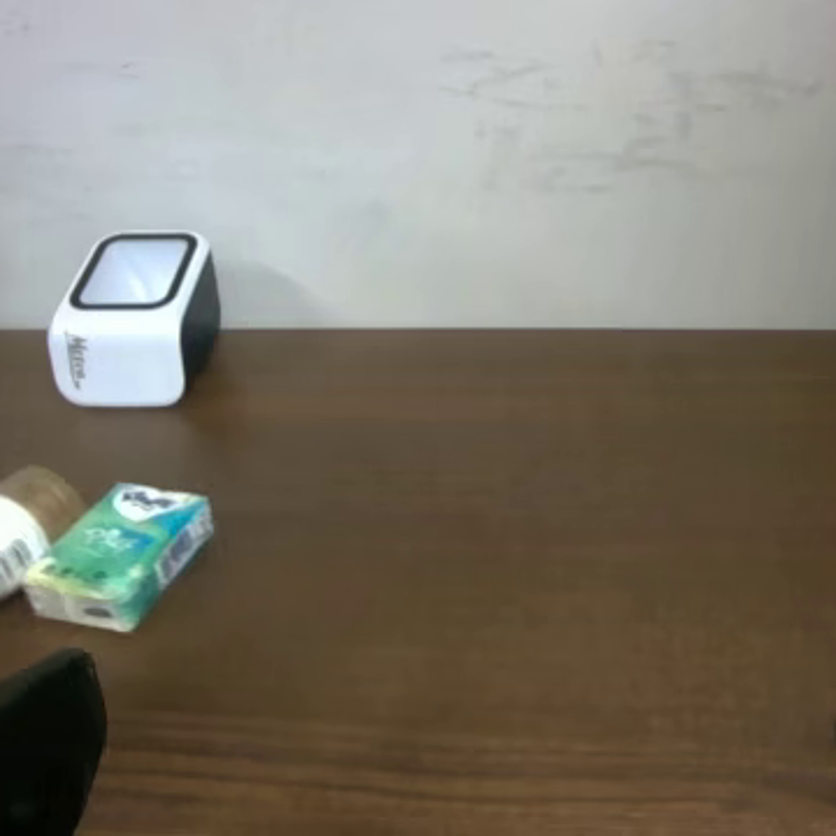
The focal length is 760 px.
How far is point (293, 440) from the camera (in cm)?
47.6
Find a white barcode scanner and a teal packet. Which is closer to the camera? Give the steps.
White barcode scanner: pixel (135, 323), depth ≈ 49.4 cm
Teal packet: pixel (110, 567), depth ≈ 32.9 cm
Comparison: 32.9 < 49.4
Closer: teal packet
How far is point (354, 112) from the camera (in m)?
0.55
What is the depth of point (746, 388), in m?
0.53
